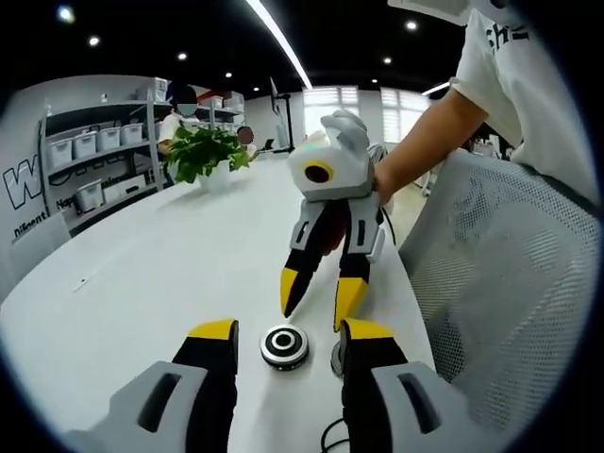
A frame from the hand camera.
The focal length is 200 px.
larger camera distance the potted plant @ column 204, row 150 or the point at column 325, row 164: potted plant @ column 204, row 150
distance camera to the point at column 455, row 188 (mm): 213
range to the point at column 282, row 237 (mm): 368
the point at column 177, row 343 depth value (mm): 156
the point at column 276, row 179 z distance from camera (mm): 893
